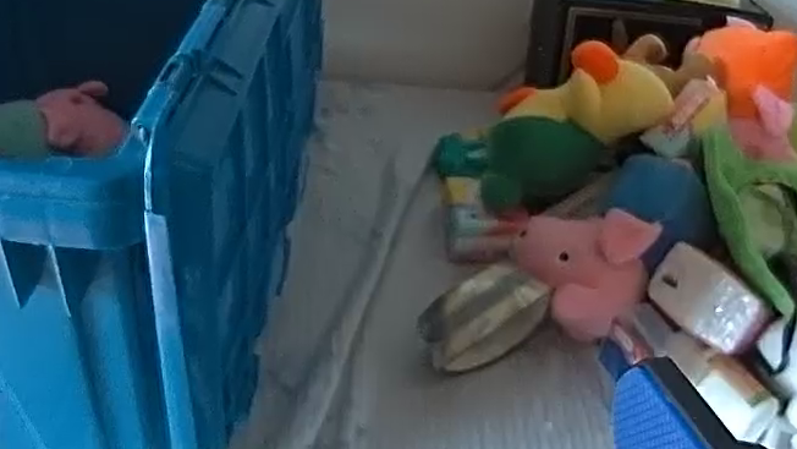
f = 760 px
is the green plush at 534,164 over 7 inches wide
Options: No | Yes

No

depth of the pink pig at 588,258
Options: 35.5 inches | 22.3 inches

22.3 inches

